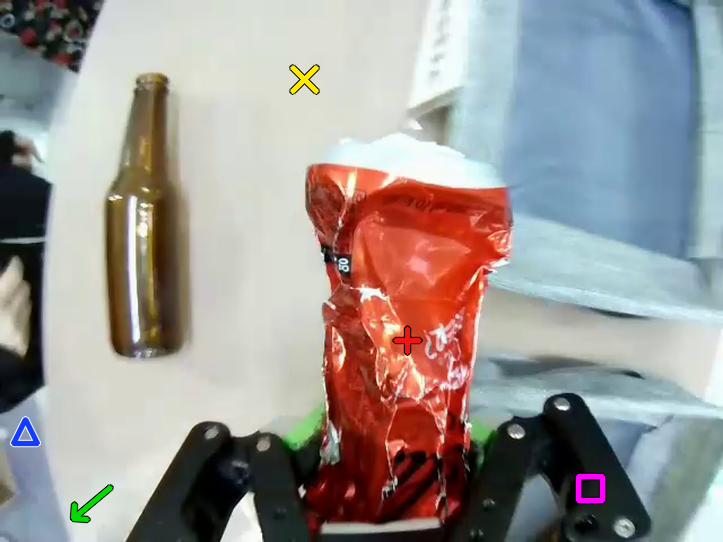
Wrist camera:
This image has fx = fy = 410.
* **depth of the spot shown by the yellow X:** 26.0 centimetres
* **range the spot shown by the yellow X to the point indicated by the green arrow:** 49.9 centimetres
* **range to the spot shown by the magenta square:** 7.5 centimetres
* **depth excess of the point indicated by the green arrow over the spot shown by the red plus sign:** 21.9 centimetres
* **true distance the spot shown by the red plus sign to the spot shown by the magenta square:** 5.8 centimetres
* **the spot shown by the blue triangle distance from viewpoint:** 112.0 centimetres
